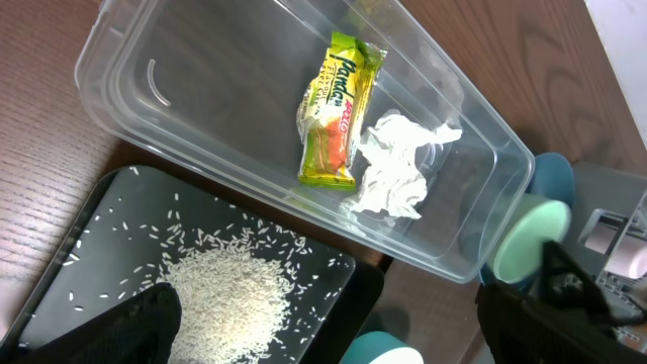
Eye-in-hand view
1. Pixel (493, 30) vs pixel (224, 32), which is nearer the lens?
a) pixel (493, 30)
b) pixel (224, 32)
b)
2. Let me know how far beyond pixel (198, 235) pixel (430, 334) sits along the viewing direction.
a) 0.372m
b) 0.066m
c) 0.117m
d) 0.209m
d)
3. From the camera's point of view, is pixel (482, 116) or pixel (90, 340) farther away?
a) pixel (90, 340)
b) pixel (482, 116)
b)
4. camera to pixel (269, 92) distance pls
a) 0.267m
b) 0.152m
a)
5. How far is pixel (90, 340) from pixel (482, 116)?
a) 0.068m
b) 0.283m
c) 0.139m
b)
